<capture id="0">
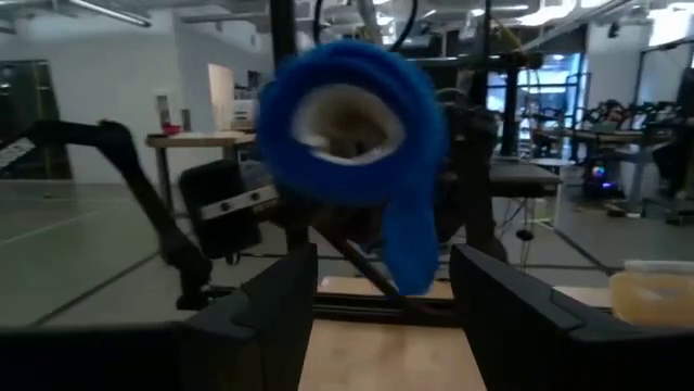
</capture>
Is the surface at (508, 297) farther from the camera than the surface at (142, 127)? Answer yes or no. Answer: no
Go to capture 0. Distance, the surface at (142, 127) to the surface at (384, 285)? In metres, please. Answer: 5.44 m
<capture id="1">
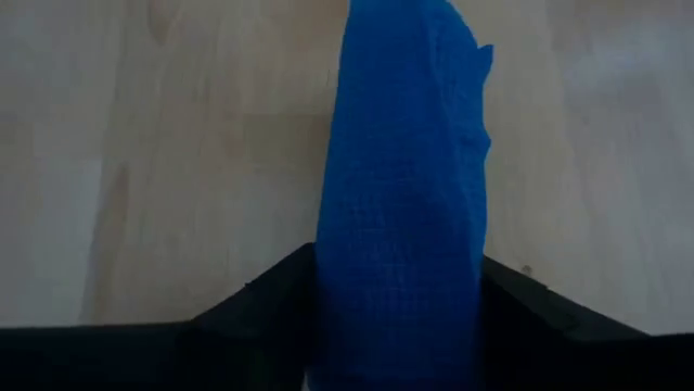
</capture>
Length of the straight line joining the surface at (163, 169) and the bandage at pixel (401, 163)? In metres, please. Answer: 0.09 m
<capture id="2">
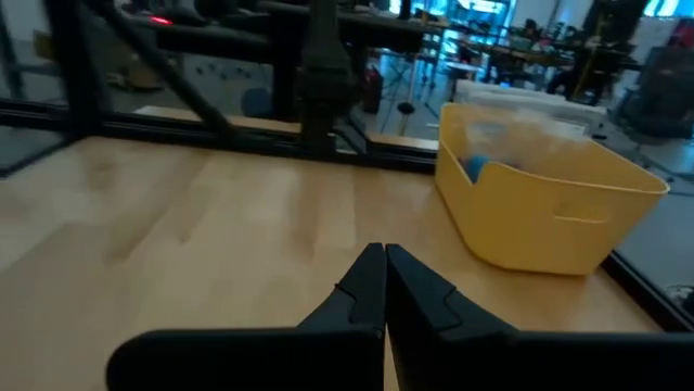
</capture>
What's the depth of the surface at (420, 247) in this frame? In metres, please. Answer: 0.40 m
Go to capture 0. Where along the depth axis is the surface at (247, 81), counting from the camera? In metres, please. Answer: 5.26 m
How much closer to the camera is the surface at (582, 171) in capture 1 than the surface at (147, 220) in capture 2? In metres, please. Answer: 0.24 m
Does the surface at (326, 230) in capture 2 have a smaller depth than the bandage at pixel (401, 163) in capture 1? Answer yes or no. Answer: no
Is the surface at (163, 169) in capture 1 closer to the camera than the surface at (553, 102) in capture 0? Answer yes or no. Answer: yes
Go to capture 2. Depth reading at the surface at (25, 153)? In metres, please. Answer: 0.47 m
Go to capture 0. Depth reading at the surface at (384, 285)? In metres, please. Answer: 0.67 m
